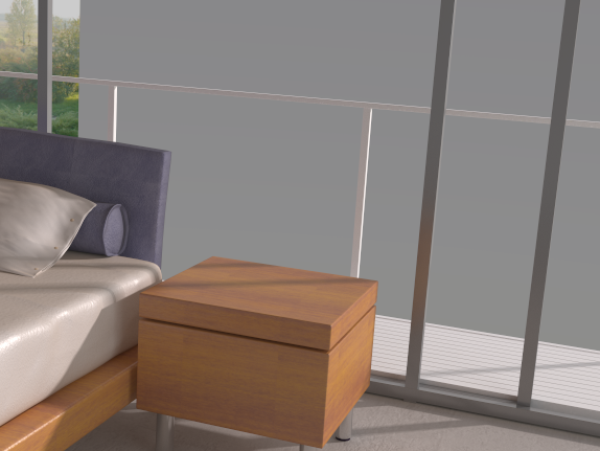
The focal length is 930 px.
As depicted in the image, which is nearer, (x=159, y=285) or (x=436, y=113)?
(x=159, y=285)

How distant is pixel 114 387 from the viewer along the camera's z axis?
2862 millimetres

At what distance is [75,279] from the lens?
2946 mm

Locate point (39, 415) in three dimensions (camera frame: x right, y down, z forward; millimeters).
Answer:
(-724, 528, 2550)

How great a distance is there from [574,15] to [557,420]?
4.79 ft

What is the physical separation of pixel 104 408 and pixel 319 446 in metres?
0.67

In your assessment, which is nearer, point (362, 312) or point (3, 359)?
point (3, 359)

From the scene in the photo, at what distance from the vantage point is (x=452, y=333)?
14.0ft

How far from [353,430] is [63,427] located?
3.76 ft

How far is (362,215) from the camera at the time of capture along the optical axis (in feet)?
14.3

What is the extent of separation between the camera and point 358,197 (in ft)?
14.3

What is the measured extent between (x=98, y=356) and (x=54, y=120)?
2166 centimetres

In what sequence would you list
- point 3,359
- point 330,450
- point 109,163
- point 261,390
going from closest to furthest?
point 3,359 < point 261,390 < point 330,450 < point 109,163

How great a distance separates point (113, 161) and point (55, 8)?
2095cm

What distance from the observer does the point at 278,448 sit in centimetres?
316

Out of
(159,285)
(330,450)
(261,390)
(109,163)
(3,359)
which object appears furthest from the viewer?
(109,163)

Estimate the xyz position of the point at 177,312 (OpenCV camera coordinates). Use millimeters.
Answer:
(-379, 268, 2845)

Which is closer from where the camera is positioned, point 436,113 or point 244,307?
point 244,307

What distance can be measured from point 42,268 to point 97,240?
0.86 ft

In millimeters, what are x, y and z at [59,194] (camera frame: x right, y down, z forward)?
(-855, -111, 3263)

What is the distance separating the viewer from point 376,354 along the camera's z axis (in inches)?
155

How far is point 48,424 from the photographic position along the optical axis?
2.53 metres

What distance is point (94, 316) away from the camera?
9.22 ft
